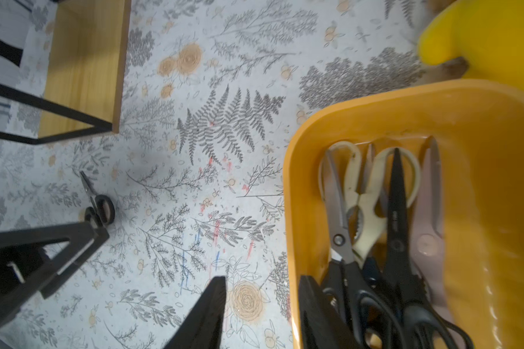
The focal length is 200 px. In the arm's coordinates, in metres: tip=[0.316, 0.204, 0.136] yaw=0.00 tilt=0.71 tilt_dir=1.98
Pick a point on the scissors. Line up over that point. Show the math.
Scissors: pixel (100, 213)
Where the gripper would land: (286, 261)
Error right in the image ≈ -0.299 m
Error up in the image ≈ 0.030 m
Image right, in the arm's axes = (cos(yaw), sin(yaw)) = (cos(0.00), sin(0.00)) = (1.000, 0.000)
Image up, in the arm's axes = (-sin(yaw), cos(yaw)) = (0.000, 1.000)
Move = error right * image right + error up * image up = -0.299 * (1.000, 0.000) + 0.030 * (0.000, 1.000) = (-0.299, 0.030) m
New position = tip + move = (0.316, 0.204) + (-0.299, 0.030) = (0.017, 0.234) m
Length of the move = sqrt((-0.299)^2 + 0.030^2) = 0.301 m
Lined up already (within 0.02 m)? 0.301 >= 0.02, so no
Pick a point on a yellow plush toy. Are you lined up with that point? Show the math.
Yellow plush toy: pixel (493, 32)
Where the gripper would land: (286, 261)
Error right in the image ≈ 0.139 m
Error up in the image ≈ 0.143 m
Image right, in the arm's axes = (cos(yaw), sin(yaw)) = (cos(0.00), sin(0.00)) = (1.000, 0.000)
Image up, in the arm's axes = (-sin(yaw), cos(yaw)) = (0.000, 1.000)
Move = error right * image right + error up * image up = 0.139 * (1.000, 0.000) + 0.143 * (0.000, 1.000) = (0.139, 0.143) m
New position = tip + move = (0.316, 0.204) + (0.139, 0.143) = (0.455, 0.347) m
Length of the move = sqrt(0.139^2 + 0.143^2) = 0.199 m
Lined up (within 0.02 m)? 0.199 >= 0.02, so no
